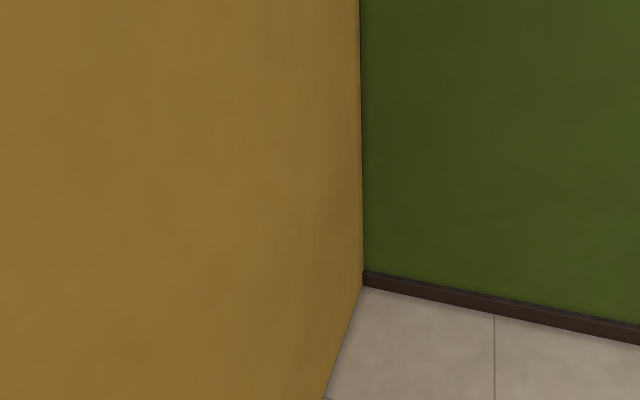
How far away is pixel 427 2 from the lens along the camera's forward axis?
3.603ft

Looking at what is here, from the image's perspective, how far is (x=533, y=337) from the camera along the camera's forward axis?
5.115ft

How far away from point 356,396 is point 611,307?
1.05 meters

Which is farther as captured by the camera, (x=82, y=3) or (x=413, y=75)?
(x=413, y=75)

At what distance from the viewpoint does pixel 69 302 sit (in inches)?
15.10

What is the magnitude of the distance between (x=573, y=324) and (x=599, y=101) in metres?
0.94

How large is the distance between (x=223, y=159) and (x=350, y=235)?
3.103 feet

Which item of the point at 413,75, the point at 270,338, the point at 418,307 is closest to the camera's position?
the point at 270,338

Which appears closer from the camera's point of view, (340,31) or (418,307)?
(340,31)

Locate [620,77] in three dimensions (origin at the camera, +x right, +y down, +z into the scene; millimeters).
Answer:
(830, -338, 1040)

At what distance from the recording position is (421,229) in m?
1.57

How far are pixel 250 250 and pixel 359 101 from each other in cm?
80.0

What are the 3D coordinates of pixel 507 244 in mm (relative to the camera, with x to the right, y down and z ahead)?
(731, 174, 1469)

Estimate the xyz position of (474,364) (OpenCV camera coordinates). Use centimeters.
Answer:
(60.9, 64.8, 148.5)

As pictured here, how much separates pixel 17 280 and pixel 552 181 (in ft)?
4.64

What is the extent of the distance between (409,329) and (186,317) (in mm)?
1279

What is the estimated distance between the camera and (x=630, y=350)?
148.1cm

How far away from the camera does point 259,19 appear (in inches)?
25.42

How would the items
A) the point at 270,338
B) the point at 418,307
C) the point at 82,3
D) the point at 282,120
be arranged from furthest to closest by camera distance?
the point at 418,307 > the point at 270,338 > the point at 282,120 > the point at 82,3

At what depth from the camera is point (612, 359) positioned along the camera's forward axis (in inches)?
57.37

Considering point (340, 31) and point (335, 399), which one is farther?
point (335, 399)

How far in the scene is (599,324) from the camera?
4.909ft

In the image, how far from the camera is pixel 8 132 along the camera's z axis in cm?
31.1
